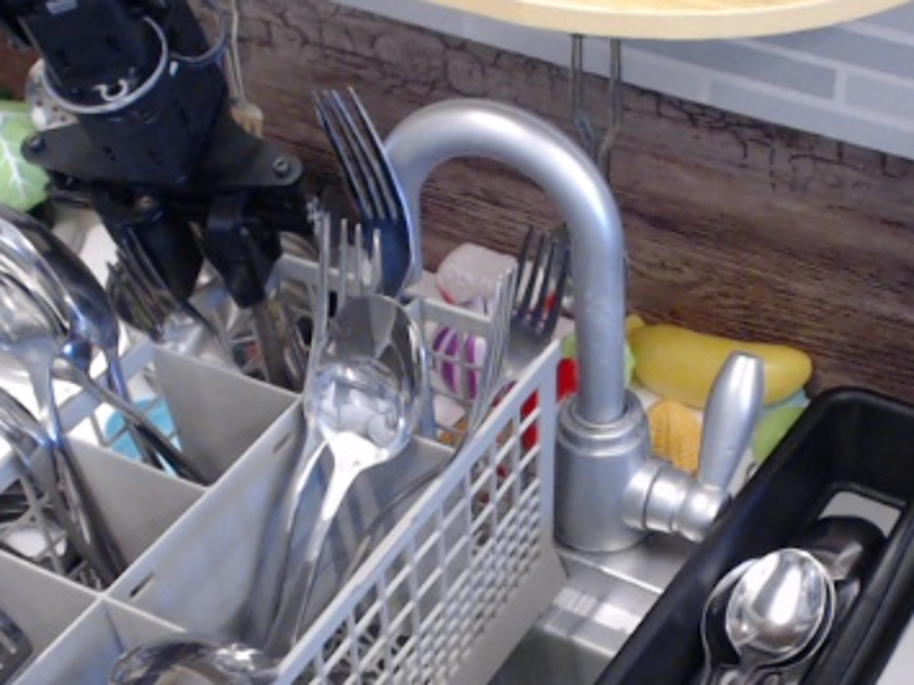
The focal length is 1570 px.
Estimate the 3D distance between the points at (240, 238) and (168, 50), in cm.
7.0
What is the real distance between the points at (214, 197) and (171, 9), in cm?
6.3
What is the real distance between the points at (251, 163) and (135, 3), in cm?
6.6
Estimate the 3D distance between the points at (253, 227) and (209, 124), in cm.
3.7
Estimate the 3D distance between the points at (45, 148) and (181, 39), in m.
0.070
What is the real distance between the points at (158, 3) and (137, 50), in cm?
1.7
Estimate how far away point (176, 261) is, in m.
0.588
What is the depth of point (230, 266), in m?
0.561
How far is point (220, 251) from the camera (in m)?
0.553
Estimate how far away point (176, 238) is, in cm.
58.5
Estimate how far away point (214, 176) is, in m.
0.528
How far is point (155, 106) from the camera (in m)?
0.501
